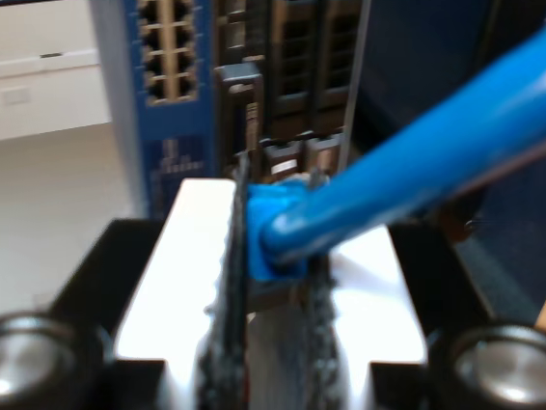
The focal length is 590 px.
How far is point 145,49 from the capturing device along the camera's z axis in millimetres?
306

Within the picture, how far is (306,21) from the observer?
314mm

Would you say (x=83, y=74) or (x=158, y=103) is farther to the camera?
(x=83, y=74)

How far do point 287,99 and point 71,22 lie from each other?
8.852ft

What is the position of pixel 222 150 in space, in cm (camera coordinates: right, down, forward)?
(-2.9, -3.1, 33.9)

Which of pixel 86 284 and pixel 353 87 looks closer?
pixel 86 284

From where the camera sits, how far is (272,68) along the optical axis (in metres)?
0.326

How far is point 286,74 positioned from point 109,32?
0.371 ft

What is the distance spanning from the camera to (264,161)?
0.359 metres

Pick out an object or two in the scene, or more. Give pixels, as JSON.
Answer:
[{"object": "cable", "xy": [431, 144]}]

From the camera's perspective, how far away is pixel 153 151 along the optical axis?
0.342 metres

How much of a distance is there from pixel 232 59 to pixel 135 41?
2.02 inches

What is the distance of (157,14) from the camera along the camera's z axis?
0.297 metres

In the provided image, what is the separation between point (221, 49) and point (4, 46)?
2.709 m

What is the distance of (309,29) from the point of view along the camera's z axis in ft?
1.041

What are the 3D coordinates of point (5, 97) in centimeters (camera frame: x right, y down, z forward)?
(-119.9, -48.1, 269.7)

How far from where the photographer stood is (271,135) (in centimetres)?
35.0

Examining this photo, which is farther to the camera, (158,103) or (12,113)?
(12,113)
